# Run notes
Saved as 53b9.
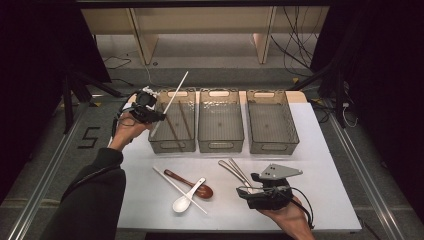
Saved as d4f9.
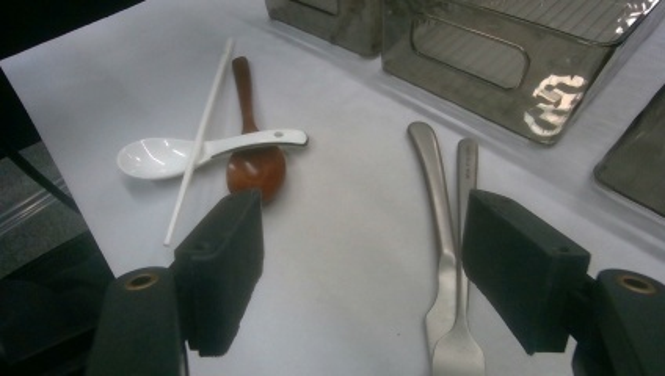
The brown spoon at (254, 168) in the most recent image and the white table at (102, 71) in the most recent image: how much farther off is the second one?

The white table at (102, 71) in the most recent image sits 11.9cm further back.

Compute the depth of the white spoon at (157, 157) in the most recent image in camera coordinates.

I'd say 24.7cm.

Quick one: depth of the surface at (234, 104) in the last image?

Approximately 29.3cm.

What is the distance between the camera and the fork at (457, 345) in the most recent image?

Around 16.1cm.

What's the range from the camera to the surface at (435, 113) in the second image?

Roughly 25.9cm from the viewpoint.

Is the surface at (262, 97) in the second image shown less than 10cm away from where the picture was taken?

no

